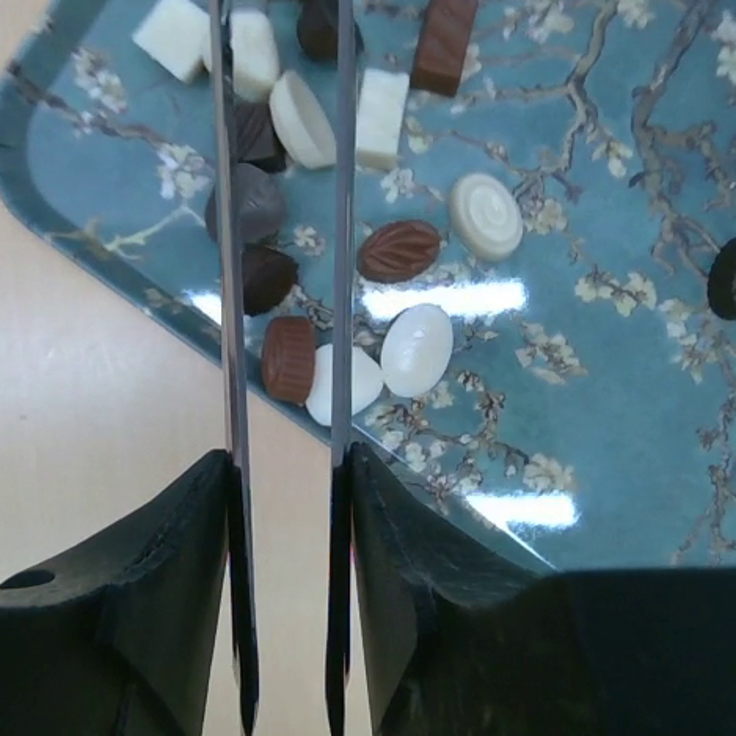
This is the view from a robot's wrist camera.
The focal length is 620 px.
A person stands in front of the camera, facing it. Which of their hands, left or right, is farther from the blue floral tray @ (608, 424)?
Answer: right
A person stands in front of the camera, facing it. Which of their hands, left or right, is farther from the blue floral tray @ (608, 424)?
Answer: right
